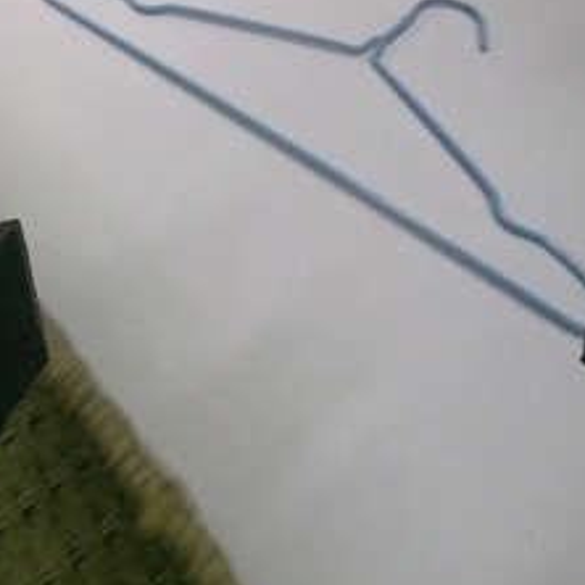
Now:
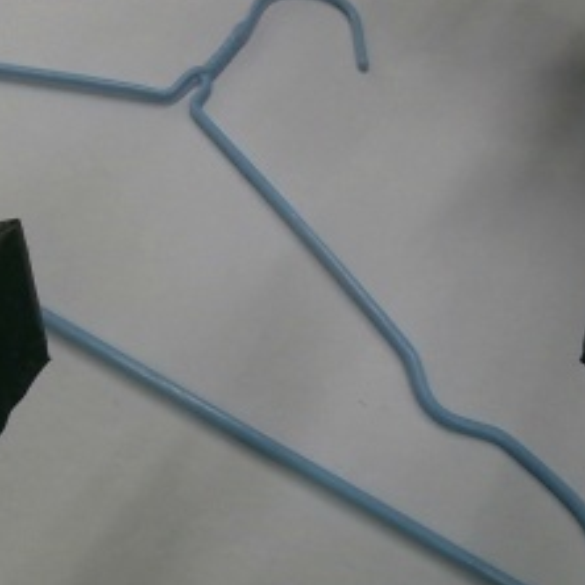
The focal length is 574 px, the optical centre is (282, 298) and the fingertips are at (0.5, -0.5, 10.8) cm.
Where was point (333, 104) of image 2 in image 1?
[461, 67]
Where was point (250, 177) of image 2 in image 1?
[405, 97]
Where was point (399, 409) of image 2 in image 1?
[483, 218]
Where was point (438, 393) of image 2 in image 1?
[510, 213]
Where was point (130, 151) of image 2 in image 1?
[334, 75]
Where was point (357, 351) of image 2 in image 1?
[460, 187]
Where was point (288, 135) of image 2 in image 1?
[430, 80]
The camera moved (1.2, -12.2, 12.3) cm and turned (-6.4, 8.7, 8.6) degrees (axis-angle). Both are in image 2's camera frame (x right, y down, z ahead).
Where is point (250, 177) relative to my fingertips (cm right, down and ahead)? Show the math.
Match in image 1: (405, 97)
Lens distortion: small
Corrected for the turn = (405, 97) rotated by (6.4, -8.7, -8.6) degrees = (283, 16)
Parallax in y = 16 - 177 = -161 px
Pixels from centre = 16 - 298 = -282 px
Depth = (focal length × move down - pixels from centre × move ahead) / parallax = (574 × (-12.2) - (-282) × 12.3) / (-161) = (-7002.8 - (-3468.6)) / (-161) = -3534.2 / (-161) = 22.0 cm
Right of the camera = (x - centre x) × depth / focal length = (250 - 282) × 22.0 / 574 = -1.2 cm
Down from the camera = (y - centre y) × depth / focal length = (177 - 298) × 22.0 / 574 = -4.6 cm
From the fingertips = (right, down, depth) - fingertips = (-1.2, -4.6, 22.0) - (0.5, -0.5, 10.8) = (-1.7, -4.1, 11.2) cm
Would closing now pinch that exact spot? no
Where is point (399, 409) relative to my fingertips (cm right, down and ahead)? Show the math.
Match in image 1: (483, 218)
Lens distortion: small
Corrected for the turn = (483, 218) rotated by (6.4, -8.7, -8.6) degrees = (375, 133)
Parallax in y = 133 - 409 = -276 px
Pixels from centre = 133 - 298 = -165 px
Depth = (focal length × move down - pixels from centre × move ahead) / parallax = (574 × (-12.2) - (-165) × 12.3) / (-276) = (-7002.8 - (-2029.5)) / (-276) = -4973.3 / (-276) = 18.0 cm
Right of the camera = (x - centre x) × depth / focal length = (399 - 282) × 18.0 / 574 = 3.7 cm
Down from the camera = (y - centre y) × depth / focal length = (409 - 298) × 18.0 / 574 = 3.5 cm
From the fingertips = (right, down, depth) - fingertips = (3.7, 3.5, 18.0) - (0.5, -0.5, 10.8) = (3.2, 4.0, 7.2) cm
Would closing now pinch that exact spot? no
